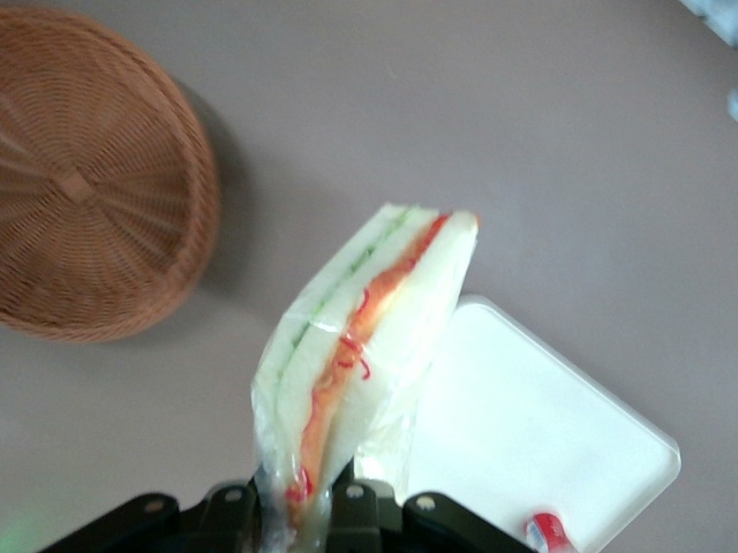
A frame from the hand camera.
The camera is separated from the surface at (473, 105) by 452 mm.
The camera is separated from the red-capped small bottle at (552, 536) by 544 mm.
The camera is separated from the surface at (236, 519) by 97 mm.
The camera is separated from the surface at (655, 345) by 526 mm.
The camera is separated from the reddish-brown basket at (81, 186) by 439 mm.
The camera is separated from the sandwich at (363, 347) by 142 mm.
